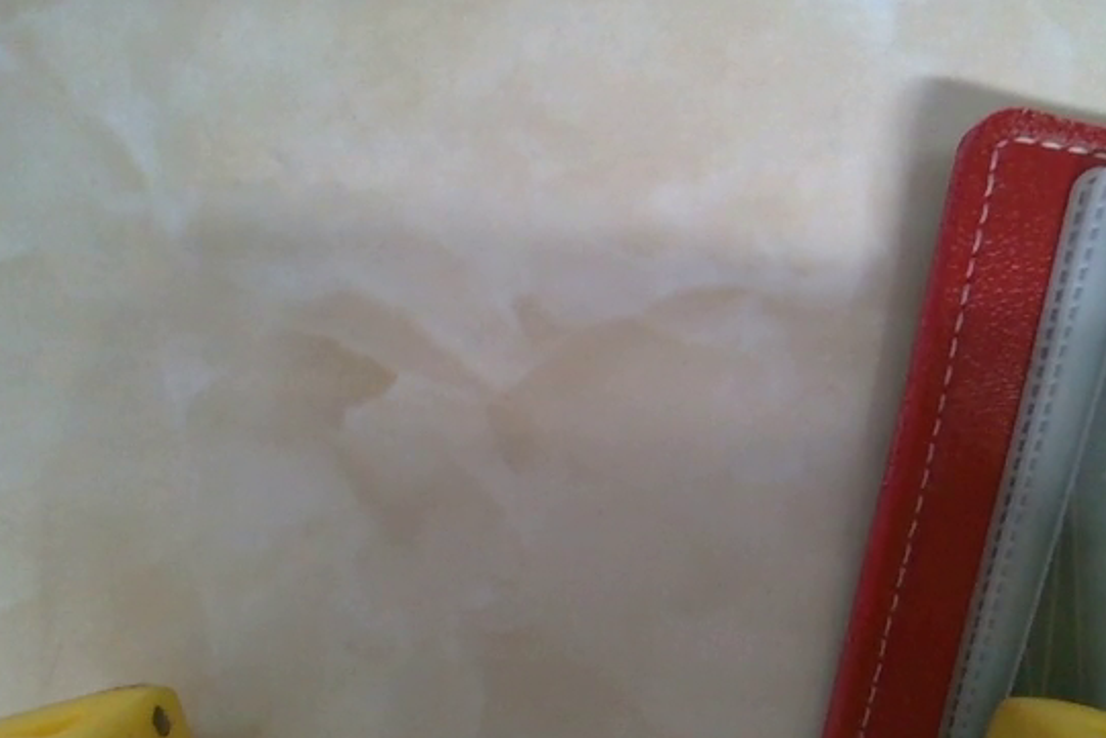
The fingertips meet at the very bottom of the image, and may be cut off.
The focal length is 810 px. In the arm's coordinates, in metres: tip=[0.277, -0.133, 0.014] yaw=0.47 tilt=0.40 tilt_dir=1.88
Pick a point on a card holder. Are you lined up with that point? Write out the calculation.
Card holder: pixel (923, 557)
Spot straight below the gripper: (585, 717)
Offset right in the picture: about 0.039 m
Offset up in the picture: about 0.020 m
Picture right, in the arm's axes = (cos(yaw), sin(yaw)) = (cos(0.47), sin(0.47)) = (0.892, 0.453)
Picture up, in the arm's axes = (-sin(yaw), cos(yaw)) = (-0.453, 0.892)
Move = offset right * picture right + offset up * picture up = 0.039 * (0.892, 0.453) + 0.020 * (-0.453, 0.892) = (0.026, 0.036) m
New position = tip + move = (0.277, -0.133) + (0.026, 0.036) = (0.303, -0.097) m
Distance to move = sqrt(0.026^2 + 0.036^2) = 0.044 m
Lined up (within 0.02 m)? 0.044 >= 0.02, so no
